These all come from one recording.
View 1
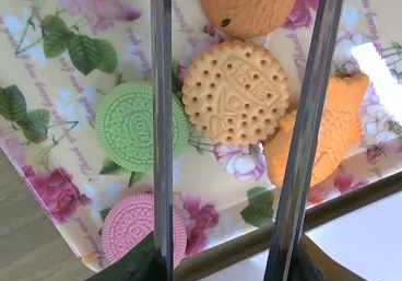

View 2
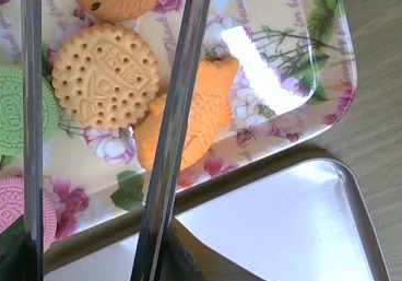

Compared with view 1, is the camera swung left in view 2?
no
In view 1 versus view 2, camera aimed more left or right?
left
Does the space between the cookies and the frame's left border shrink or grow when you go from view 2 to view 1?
grow
